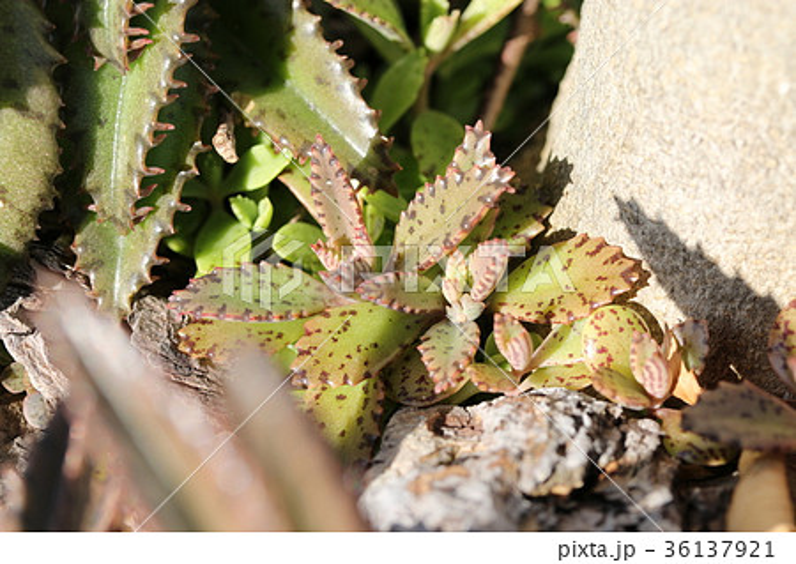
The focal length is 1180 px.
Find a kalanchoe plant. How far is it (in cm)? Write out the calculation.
Pixel: (407, 294)
Edge pixels: (184, 340), (637, 262)
Size in pixels = sqrt((637 - 184)^2 + (340 - 262)^2) = 460 px
Actual size: about 11.8 cm
Distance from the camera = focal length * actual size / size in pixels = 1180 * 11.8 / 460 = 30.3 cm
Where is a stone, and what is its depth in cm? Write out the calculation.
Pixel: (522, 467)
Edge pixels: (367, 474), (674, 467)
Size in pixels = sqrt((674 - 367)^2 + (474 - 467)^2) = 307 px
Actual size: about 7.0 cm
Distance from the camera = focal length * actual size / size in pixels = 1180 * 7.0 / 307 = 26.9 cm
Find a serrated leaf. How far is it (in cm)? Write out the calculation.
Pixel: (253, 294)
Edge pixels: (168, 299), (342, 297)
Size in pixels = sqrt((342 - 168)^2 + (299 - 297)^2) = 174 px
Actual size: about 4.5 cm
Distance from the camera = focal length * actual size / size in pixels = 1180 * 4.5 / 174 = 30.5 cm
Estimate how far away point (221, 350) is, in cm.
30.6
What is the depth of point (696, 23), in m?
0.26
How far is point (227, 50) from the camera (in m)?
0.34
